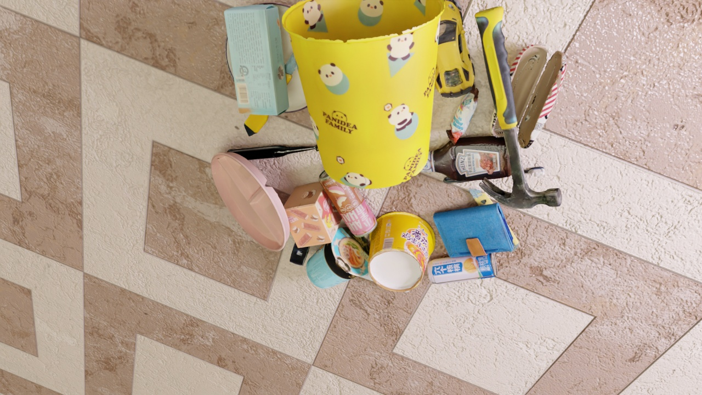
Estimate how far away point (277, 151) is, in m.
0.982
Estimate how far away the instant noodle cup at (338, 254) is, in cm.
106.8
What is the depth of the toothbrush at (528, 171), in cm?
92.3
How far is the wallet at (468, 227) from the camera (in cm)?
97.5
